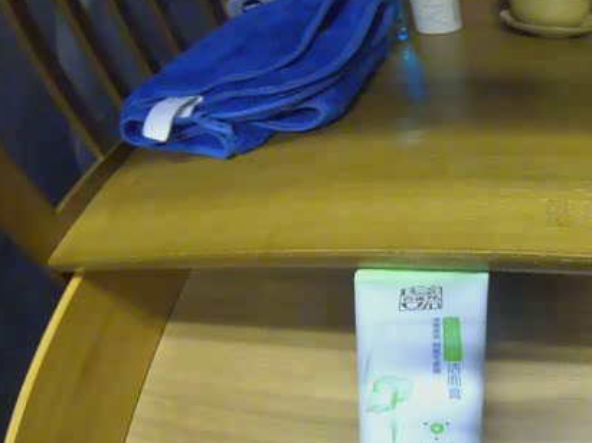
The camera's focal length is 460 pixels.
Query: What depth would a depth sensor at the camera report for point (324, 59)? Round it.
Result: I'd say 33 centimetres.
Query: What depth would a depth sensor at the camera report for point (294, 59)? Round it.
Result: Approximately 33 centimetres.
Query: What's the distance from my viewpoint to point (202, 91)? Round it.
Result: It's roughly 35 centimetres from the lens.
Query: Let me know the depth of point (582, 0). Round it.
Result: That's 32 centimetres.
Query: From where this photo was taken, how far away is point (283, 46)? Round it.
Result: Maybe 34 centimetres.
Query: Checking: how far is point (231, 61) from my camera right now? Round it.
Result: It's 36 centimetres away.
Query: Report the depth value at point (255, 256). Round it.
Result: It's about 26 centimetres away.
